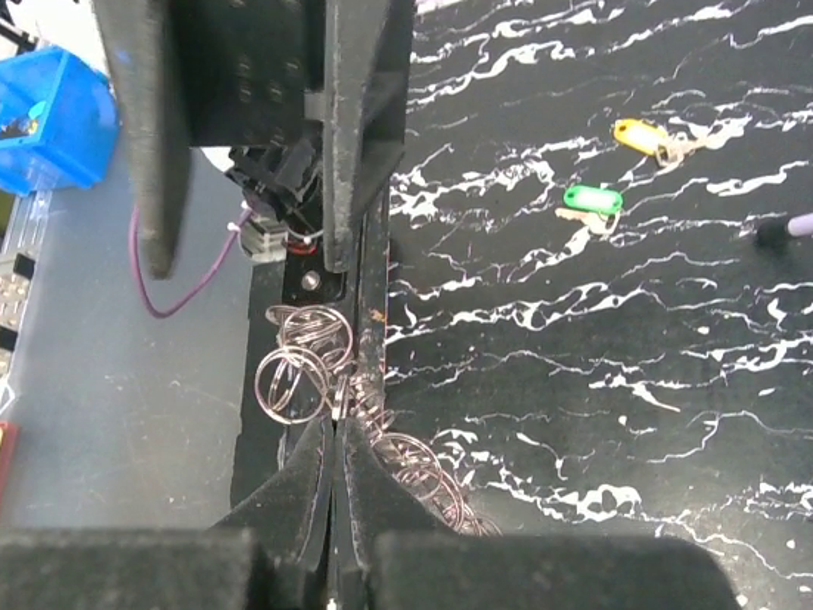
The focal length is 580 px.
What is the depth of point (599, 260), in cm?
48.3
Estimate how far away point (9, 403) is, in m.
0.747
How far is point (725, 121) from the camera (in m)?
0.474
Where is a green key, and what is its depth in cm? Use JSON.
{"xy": [585, 198], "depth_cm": 50.2}
